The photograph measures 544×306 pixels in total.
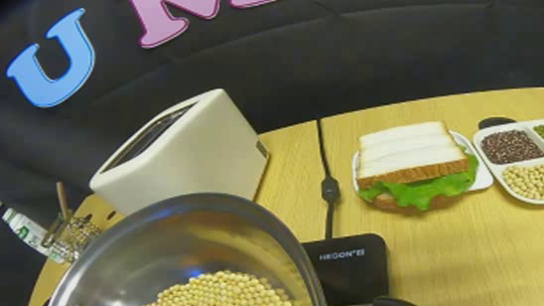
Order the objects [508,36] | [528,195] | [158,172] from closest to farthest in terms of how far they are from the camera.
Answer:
1. [528,195]
2. [158,172]
3. [508,36]

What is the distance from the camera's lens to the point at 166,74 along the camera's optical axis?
2.341ft

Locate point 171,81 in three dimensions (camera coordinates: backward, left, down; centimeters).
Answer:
(-72.9, 28.4, -23.3)

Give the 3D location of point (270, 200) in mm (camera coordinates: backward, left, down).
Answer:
(-364, 2, 64)

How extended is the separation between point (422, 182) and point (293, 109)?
518 millimetres

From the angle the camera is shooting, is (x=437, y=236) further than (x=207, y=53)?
No

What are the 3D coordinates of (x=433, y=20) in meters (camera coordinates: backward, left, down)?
(-0.512, -0.288, -0.357)

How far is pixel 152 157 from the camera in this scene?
273 millimetres

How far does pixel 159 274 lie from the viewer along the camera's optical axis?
23.3cm

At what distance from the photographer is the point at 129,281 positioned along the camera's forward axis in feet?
0.750

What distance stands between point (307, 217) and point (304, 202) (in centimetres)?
2.7

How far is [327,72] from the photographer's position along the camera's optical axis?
0.654m

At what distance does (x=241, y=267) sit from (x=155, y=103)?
70.8cm

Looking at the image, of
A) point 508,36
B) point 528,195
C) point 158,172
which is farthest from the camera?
point 508,36

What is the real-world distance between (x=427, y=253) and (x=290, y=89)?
0.574 m

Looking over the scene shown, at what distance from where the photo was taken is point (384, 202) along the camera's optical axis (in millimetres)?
259

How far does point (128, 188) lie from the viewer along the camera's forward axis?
29.8 cm

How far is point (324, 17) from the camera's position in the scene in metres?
0.566

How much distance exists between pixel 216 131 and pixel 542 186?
35.9cm

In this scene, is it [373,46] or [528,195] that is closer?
[528,195]

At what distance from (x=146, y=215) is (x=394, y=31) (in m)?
0.587

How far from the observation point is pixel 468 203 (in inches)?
8.88
